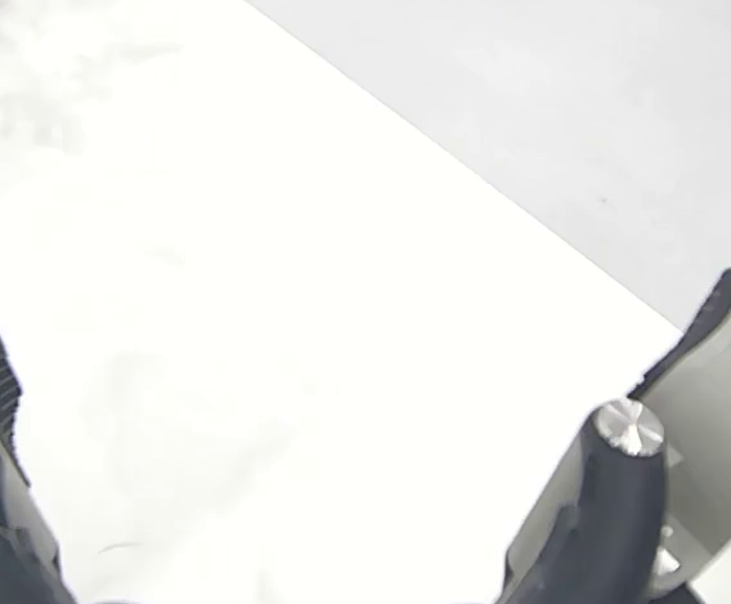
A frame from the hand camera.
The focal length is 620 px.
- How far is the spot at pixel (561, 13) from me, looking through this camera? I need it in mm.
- 1334 millimetres.
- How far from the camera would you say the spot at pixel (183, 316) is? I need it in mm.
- 375 millimetres.
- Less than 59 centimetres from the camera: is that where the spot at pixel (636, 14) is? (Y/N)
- N.
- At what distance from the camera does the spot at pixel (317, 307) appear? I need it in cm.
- 36.7 centimetres.
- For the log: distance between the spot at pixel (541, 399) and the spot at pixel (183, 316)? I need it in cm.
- 21.3 centimetres.
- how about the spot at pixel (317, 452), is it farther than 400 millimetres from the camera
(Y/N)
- N.
